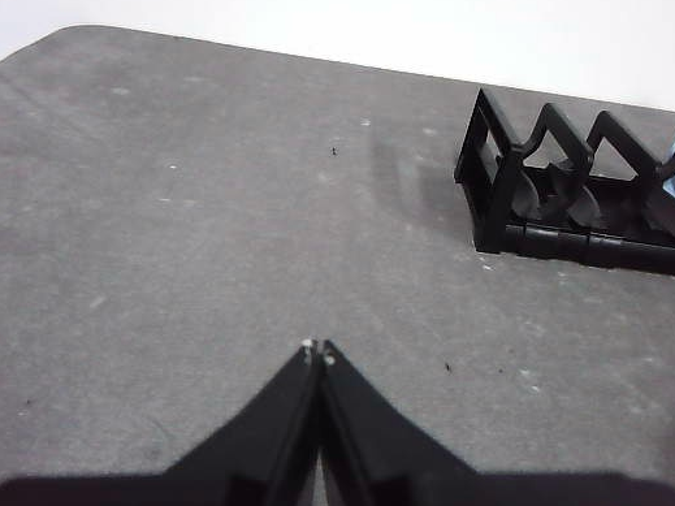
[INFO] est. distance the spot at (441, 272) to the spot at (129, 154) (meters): 0.25
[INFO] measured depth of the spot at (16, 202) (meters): 0.38
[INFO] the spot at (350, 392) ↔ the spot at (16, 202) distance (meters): 0.35
